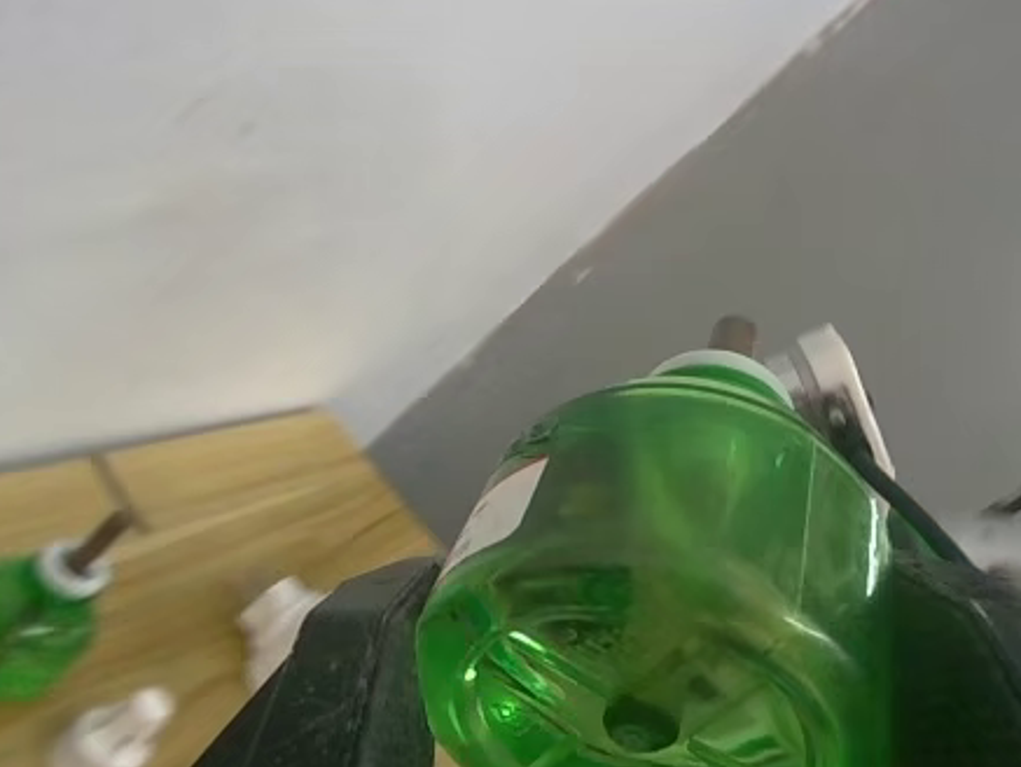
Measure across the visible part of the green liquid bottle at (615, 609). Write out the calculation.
Physical size ≈ 4.2 cm
Opposite edges: (426, 609), (884, 609)
Size in pixels = 884 - 426 = 458 px
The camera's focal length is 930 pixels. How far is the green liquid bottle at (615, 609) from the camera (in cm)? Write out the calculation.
Distance from the camera = focal length * physical size / size in pixels = 930 * 4.2 / 458 = 8.5 cm
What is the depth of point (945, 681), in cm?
7.8
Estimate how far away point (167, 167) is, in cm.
28.9
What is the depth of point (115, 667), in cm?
34.9
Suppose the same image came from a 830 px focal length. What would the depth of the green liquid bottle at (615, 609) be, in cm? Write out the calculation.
Distance from the camera = focal length * physical size / size in pixels = 830 * 4.2 / 458 = 7.6 cm
